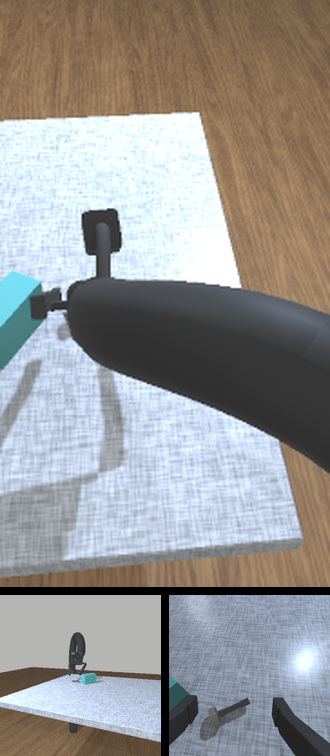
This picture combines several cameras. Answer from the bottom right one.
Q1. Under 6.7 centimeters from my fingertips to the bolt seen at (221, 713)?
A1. yes

